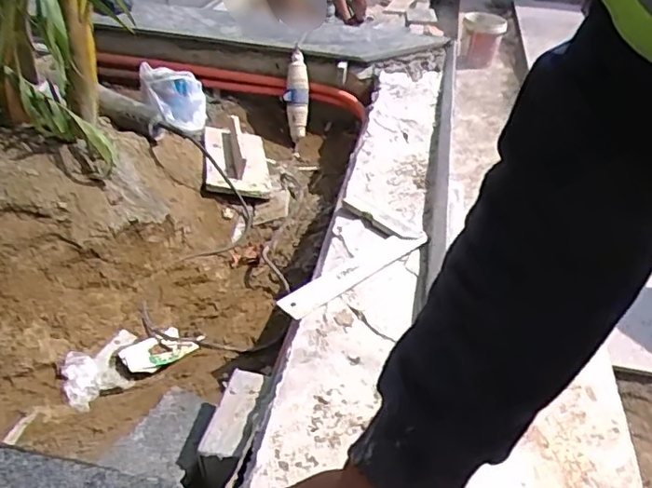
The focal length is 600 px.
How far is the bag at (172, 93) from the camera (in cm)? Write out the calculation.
Edge pixels: (141, 63), (202, 130)
True size ~ 20.7 cm
Apparent size = sqrt((202 - 141)**2 + (130 - 63)**2) = 91 px
Depth = focal length * true size / apparent size = 600 * 20.7 / 91 = 136.5 cm
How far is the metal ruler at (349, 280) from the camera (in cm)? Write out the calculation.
Edge pixels: (286, 314), (424, 235)
True size ~ 21.0 cm
Apparent size = sqrt((424 - 286)**2 + (314 - 235)**2) = 159 px
Depth = focal length * true size / apparent size = 600 * 21.0 / 159 = 79.2 cm
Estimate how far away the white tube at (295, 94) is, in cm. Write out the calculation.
Edge pixels: (296, 48), (295, 153)
True size ~ 25.4 cm
Apparent size = sqrt((296 - 295)**2 + (153 - 48)**2) = 105 px
Depth = focal length * true size / apparent size = 600 * 25.4 / 105 = 145.1 cm
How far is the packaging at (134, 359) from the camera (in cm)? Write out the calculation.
Edge pixels: (71, 407), (191, 342)
True size ~ 18.8 cm
Apparent size = sqrt((191 - 71)**2 + (407 - 342)**2) = 136 px
Depth = focal length * true size / apparent size = 600 * 18.8 / 136 = 82.9 cm
